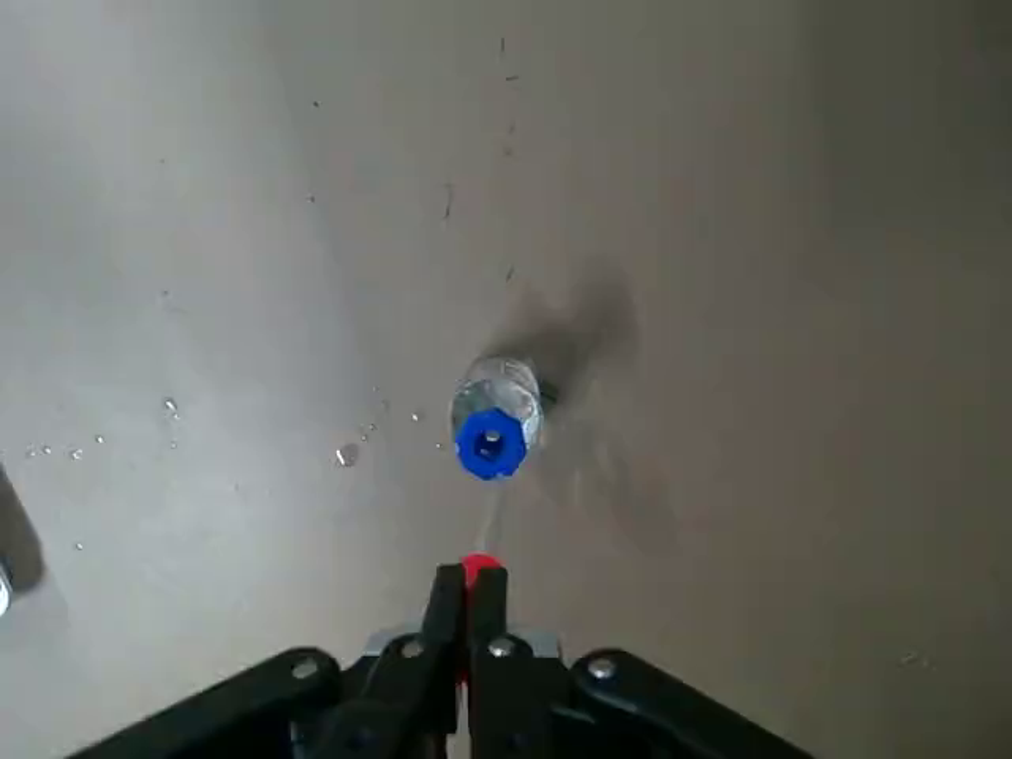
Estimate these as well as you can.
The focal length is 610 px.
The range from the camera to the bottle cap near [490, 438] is 0.312m.
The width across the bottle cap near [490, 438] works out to 0.033m.
